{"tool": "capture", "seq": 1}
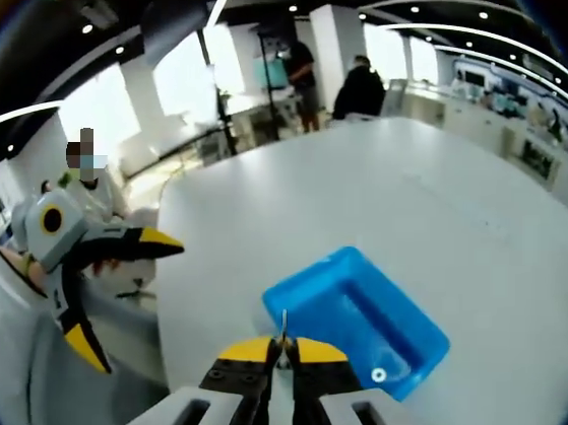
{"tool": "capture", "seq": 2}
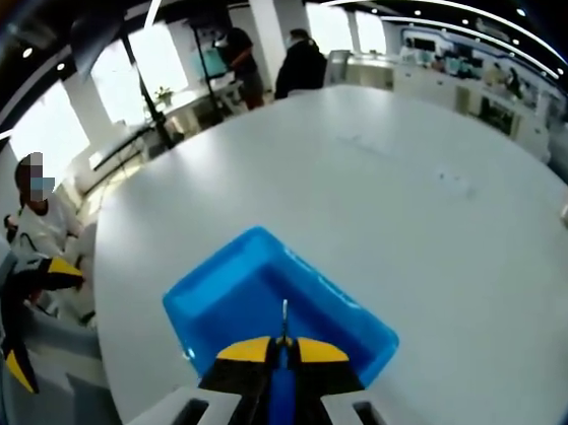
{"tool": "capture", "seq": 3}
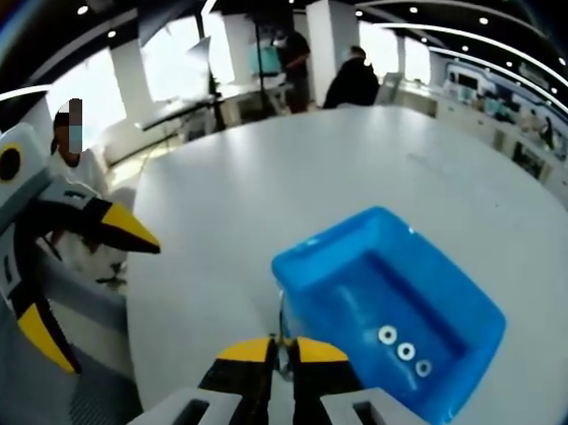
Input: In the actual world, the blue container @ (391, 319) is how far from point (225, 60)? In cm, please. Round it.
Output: They're about 435 cm apart.
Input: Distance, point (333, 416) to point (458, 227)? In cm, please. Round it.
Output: About 31 cm apart.
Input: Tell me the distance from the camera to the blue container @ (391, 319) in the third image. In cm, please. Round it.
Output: I'd say 16 cm.
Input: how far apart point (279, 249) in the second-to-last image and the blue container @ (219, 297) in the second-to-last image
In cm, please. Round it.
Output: approx 9 cm
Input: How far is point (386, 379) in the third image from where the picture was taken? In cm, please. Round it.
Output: Depth: 11 cm.
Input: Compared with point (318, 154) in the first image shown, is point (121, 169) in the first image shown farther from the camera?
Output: Yes
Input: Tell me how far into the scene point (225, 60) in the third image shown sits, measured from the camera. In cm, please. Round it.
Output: About 315 cm.
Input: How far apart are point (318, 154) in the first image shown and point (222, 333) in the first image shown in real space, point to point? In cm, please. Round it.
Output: Roughly 55 cm in a straight line.
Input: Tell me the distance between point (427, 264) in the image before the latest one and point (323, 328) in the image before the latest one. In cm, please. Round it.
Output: It's about 14 cm.
